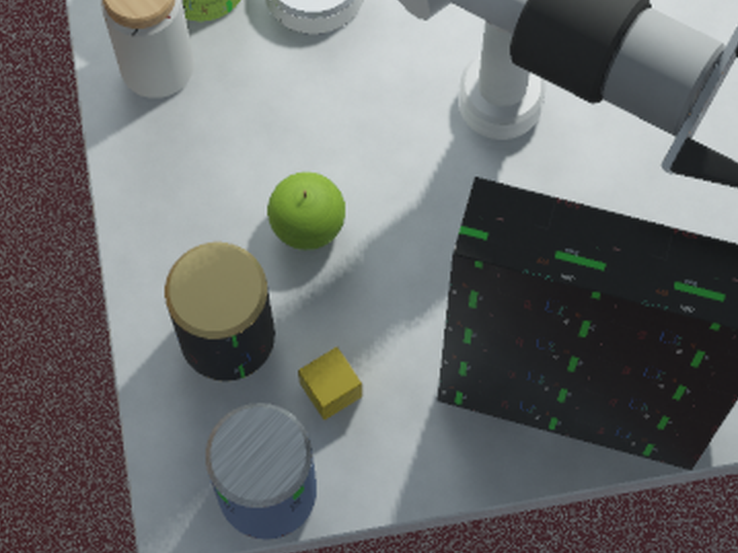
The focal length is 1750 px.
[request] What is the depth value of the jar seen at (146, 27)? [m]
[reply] That's 1.32 m.
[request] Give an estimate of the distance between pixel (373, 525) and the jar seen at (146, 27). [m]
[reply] About 0.41 m apart.
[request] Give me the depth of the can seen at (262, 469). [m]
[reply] Close to 1.21 m.
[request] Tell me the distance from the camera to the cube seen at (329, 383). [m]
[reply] It's roughly 1.31 m from the lens.
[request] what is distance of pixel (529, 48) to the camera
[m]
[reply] 1.03 m, roughly.
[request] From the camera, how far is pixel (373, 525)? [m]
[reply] Looks like 1.31 m.
